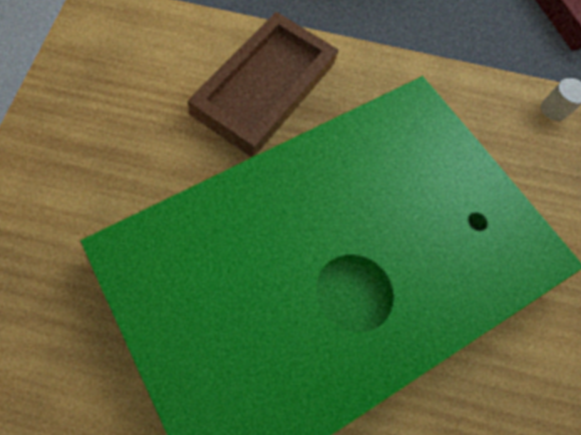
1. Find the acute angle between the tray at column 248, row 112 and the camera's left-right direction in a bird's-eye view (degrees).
55°.
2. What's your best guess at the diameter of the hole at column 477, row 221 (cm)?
1 cm.
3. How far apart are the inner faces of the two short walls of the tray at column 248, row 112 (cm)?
7 cm.
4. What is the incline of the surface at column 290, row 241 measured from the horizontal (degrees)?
0°.
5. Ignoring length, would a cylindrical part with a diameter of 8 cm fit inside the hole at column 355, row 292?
No.
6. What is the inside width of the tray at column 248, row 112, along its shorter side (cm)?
3 cm.
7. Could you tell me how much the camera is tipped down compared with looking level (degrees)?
68°.
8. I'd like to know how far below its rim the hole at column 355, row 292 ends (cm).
1 cm.
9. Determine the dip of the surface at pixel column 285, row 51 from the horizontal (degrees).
1°.
